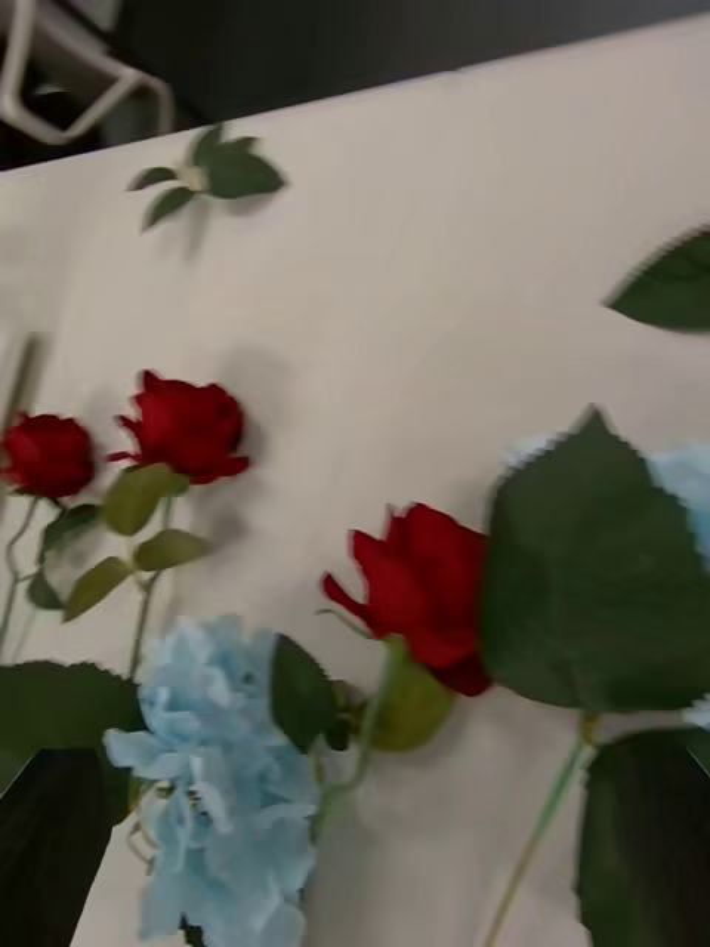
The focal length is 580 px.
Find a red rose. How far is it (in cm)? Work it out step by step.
Location: (428, 580)
Endpoints: (402, 635), (475, 531)
Span in pixels = √((475 - 402)² + (635 - 531)²) = 127 px
Physical span ≈ 5.1 cm
Distance = focal length × physical span / span in pixels = 580 × 5.1 / 127 = 23.3 cm
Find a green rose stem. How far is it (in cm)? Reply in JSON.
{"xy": [388, 675], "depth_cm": 28.9}
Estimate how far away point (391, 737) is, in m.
0.282
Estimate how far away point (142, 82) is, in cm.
115.6
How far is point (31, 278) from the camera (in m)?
0.655
